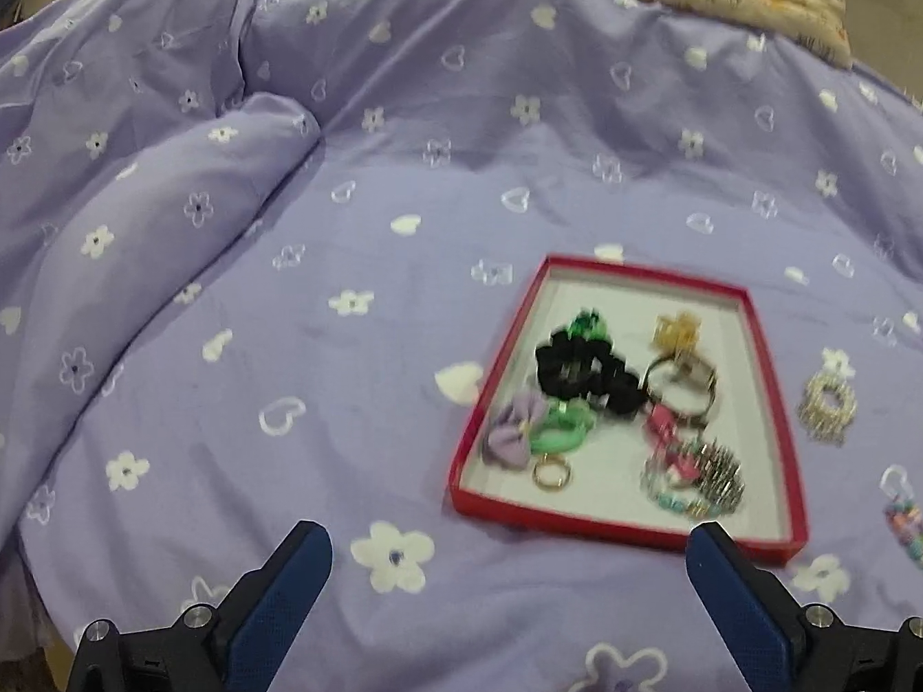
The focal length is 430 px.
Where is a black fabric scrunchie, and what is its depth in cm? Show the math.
Position in the image: (571, 367)
Opposite edges: (535, 356), (639, 385)
Size in pixels = √((639 − 535)² + (385 − 356)²) = 108 px
True size ≈ 7.9 cm
Depth = focal length × true size ÷ size in pixels = 430 × 7.9 ÷ 108 = 31.5 cm
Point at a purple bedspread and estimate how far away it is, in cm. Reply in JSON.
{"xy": [274, 199], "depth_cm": 51.5}
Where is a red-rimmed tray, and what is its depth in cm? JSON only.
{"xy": [602, 504], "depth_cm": 24.8}
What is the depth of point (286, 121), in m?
0.483
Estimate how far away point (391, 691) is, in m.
0.159
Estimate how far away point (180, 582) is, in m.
0.187
